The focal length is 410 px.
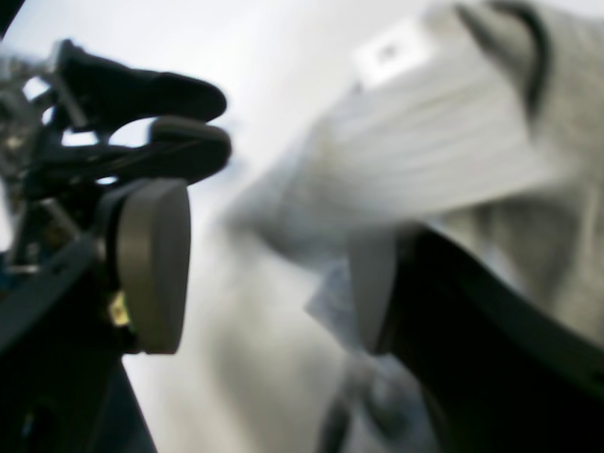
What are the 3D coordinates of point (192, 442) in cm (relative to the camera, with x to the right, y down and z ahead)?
(-6.4, 12.7, 23.2)

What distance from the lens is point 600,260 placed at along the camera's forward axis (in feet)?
0.469

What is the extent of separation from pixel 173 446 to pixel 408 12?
0.293 metres

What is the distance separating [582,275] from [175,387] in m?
0.221

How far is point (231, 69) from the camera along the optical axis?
0.313 meters

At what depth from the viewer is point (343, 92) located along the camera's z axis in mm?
253

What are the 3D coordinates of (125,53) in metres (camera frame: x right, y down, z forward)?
(-0.182, -0.178, 0.407)

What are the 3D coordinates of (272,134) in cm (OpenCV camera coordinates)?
(-2.1, -6.1, 27.3)

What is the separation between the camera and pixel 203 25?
34.9 centimetres

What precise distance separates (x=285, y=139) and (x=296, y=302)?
0.347 ft

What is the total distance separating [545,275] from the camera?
5.79 inches

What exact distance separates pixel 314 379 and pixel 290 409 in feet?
0.069

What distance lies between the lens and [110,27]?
442 millimetres

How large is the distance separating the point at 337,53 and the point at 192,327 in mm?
199

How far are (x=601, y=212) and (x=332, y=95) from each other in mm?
158

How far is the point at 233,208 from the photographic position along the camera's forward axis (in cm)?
27.1

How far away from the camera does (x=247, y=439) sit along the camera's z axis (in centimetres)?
21.7

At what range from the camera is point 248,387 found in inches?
8.88
